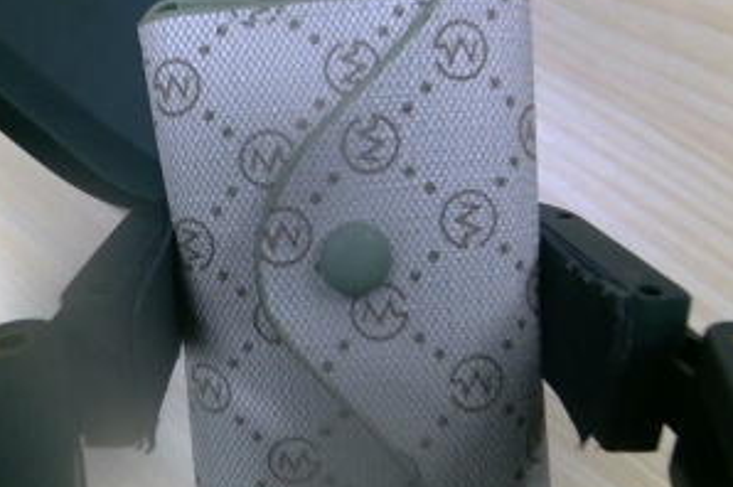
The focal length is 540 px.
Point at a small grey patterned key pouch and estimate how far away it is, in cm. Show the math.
Pixel: (345, 109)
Edges: (176, 229), (535, 214)
Size in the image = √((535 - 176)² + (229 - 214)²) = 359 px
Physical size ≈ 5.4 cm
Distance = focal length · physical size / size in the image = 540 · 5.4 / 359 = 8.1 cm
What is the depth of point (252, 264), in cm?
8.0
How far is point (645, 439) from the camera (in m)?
0.070
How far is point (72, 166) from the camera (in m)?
0.213
